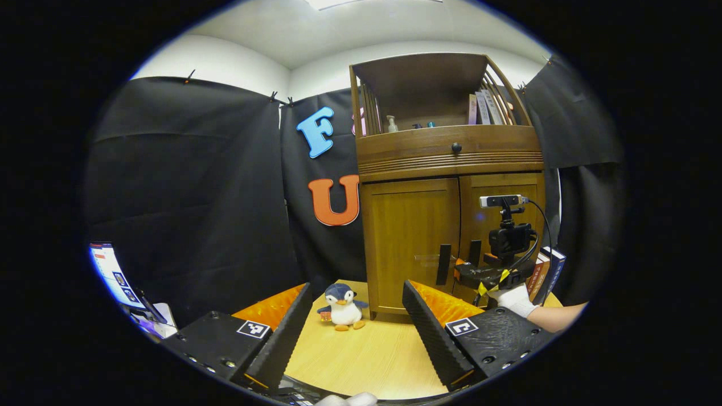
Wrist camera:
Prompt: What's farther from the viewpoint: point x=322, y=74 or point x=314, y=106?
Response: That's point x=322, y=74.

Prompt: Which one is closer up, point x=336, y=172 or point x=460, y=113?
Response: Looks like point x=460, y=113.

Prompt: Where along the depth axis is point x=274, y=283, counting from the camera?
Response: It's roughly 83.8 cm from the lens.

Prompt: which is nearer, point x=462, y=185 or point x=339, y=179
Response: Should be point x=462, y=185.

